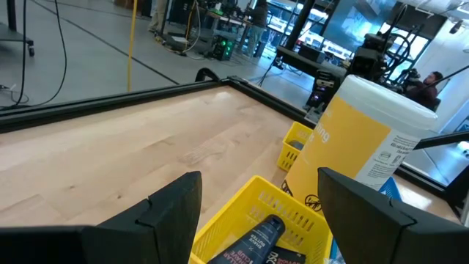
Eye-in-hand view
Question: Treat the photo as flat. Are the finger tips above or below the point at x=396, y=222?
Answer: above

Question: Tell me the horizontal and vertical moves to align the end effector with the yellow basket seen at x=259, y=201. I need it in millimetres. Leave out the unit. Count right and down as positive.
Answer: +20, +135

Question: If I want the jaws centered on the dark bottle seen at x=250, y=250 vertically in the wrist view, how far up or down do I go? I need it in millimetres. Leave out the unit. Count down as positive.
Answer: +150

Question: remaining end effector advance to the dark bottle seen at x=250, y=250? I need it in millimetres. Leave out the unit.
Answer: 102

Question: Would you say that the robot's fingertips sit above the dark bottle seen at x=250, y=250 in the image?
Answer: yes

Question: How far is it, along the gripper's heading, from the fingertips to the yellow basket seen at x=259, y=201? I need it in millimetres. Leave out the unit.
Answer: 169

